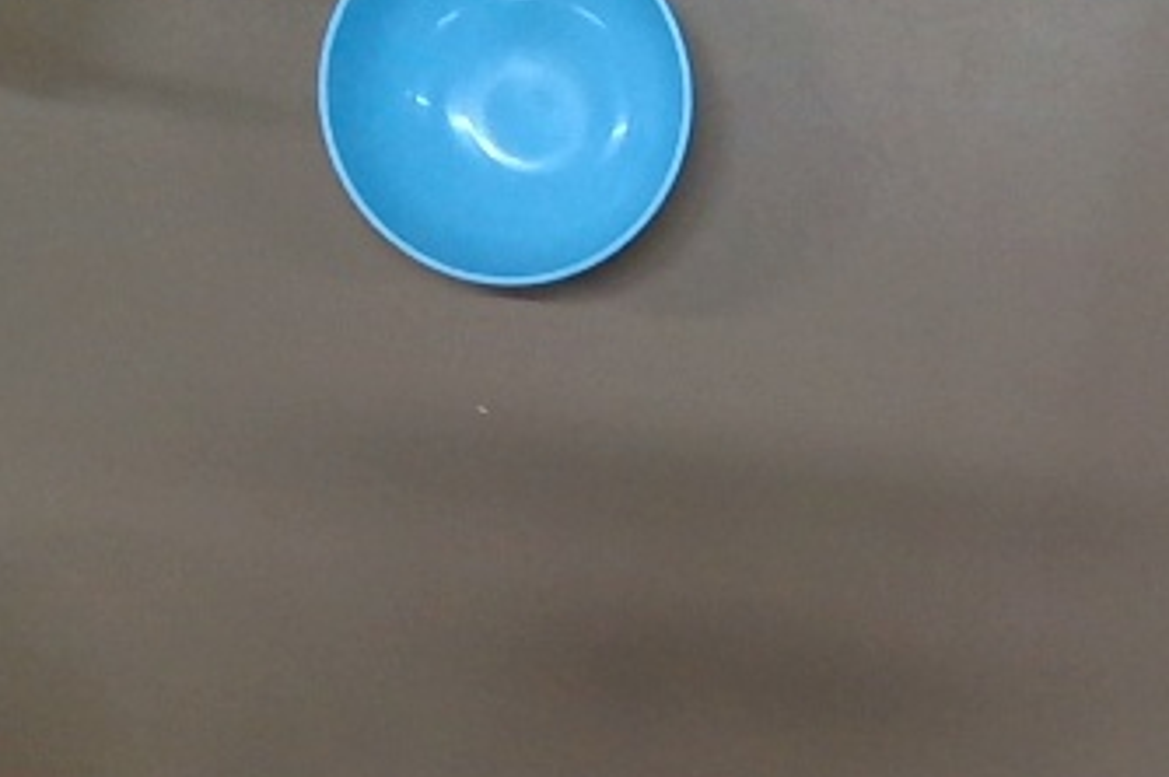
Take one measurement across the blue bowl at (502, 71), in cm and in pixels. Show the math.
Actual span ≈ 13.2 cm
Edge pixels: (323, 94), (691, 94)
Span in the image = 691 - 323 = 368 px
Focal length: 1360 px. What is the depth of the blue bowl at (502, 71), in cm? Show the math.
Depth = focal length × actual span / span in the image = 1360 × 13.2 / 368 = 48.8 cm
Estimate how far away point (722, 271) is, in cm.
54.4
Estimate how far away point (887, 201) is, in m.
0.538
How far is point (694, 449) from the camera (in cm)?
55.6
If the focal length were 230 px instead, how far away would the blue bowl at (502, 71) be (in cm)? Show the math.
Depth = focal length × actual span / span in the image = 230 × 13.2 / 368 = 8.2 cm
